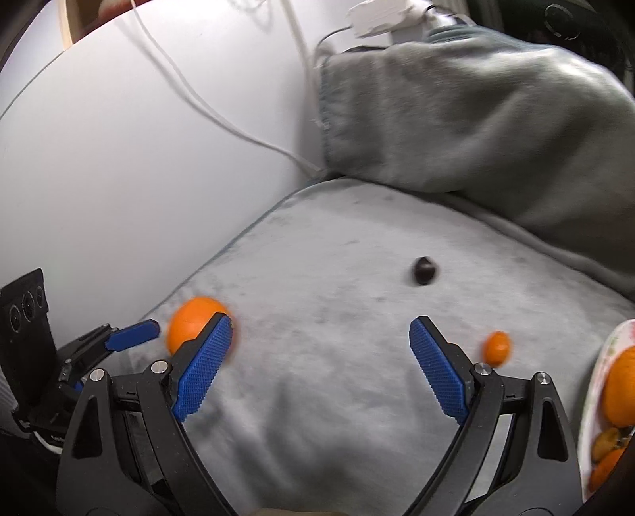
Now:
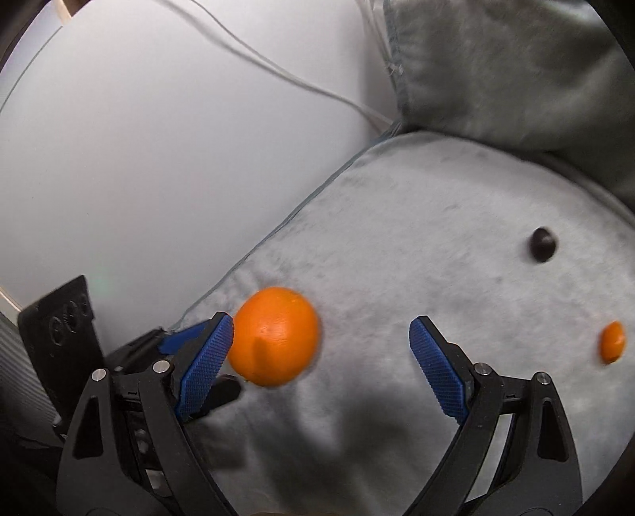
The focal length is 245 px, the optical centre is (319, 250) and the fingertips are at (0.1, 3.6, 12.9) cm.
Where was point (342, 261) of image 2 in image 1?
[260, 283]
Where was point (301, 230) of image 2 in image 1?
[233, 259]
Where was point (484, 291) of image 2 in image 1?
[367, 307]
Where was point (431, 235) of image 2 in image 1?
[331, 264]
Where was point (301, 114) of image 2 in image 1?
[241, 162]
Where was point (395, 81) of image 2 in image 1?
[321, 136]
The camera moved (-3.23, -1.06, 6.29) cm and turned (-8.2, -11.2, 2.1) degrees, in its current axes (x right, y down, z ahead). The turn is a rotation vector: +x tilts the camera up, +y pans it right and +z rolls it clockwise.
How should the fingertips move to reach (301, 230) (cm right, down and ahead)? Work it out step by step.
Same point in image 1: (233, 259)
Lens distortion: too large to triangulate
Depth by eye ≈ 26.8 cm
Right of the camera = (x − centre x) × depth ÷ focal length = (301 − 319) × 26.8 ÷ 245 = -2.0 cm
Down from the camera = (y − centre y) × depth ÷ focal length = (230 − 250) × 26.8 ÷ 245 = -2.2 cm
From the fingertips = (right, down, depth) − fingertips = (-2.0, -2.2, 26.8) − (0.1, 3.6, 12.9) = (-2.1, -5.8, 13.9) cm
Between the fingers? no
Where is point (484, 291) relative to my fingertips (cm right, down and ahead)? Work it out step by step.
Same point in image 1: (367, 307)
Lens distortion: too large to triangulate
Depth by eye ≈ 14.4 cm
Right of the camera ≈ 11.8 cm
Down from the camera ≈ 2.9 cm
From the fingertips = (right, down, depth) − fingertips = (11.8, 2.9, 14.4) − (0.1, 3.6, 12.9) = (11.7, -0.7, 1.5) cm
Between the fingers? no
